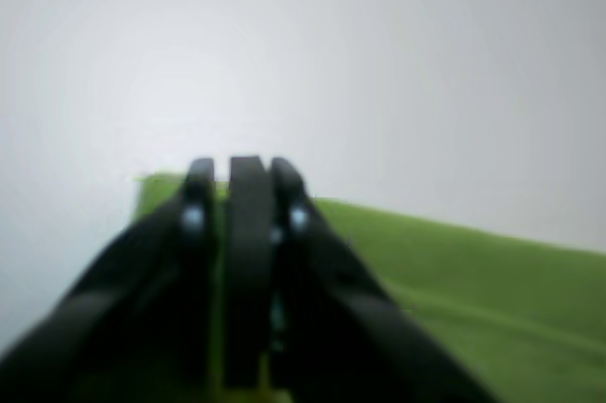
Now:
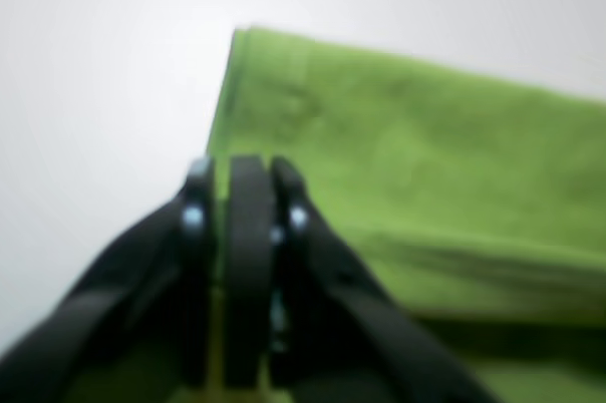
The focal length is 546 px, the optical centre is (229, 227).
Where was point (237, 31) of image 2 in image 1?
[154, 172]
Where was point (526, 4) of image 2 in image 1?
[466, 150]
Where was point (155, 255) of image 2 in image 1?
on the gripper
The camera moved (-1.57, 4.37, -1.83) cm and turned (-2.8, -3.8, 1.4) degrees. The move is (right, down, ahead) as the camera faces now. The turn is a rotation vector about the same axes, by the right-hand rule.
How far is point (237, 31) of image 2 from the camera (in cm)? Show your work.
Same point in image 1: (154, 172)
Lens distortion: small
With the camera's turn undone = (154, 172) rotated by (2.8, 3.8, -1.4) degrees = (189, 147)
Shift in y = 147 - 31 = 116 px
Pixels from centre = 147 - 227 = -80 px
Depth = (focal length × move down - pixels from centre × move ahead) / shift = (546 × 4.37 - (-80) × (-1.83)) / 116 = (2386.02 - 146.4) / 116 = 2239.62 / 116 = 19.3 cm
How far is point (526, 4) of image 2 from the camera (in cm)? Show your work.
Same point in image 1: (466, 150)
Lens distortion: small
With the camera's turn undone = (466, 150) rotated by (2.8, 3.8, -1.4) degrees = (510, 113)
Shift in y = 113 - 4 = 109 px
Pixels from centre = 113 - 227 = -114 px
Depth = (focal length × move down - pixels from centre × move ahead) / shift = (546 × 4.37 - (-114) × (-1.83)) / 109 = (2386.02 - 208.62) / 109 = 2177.4 / 109 = 20.0 cm
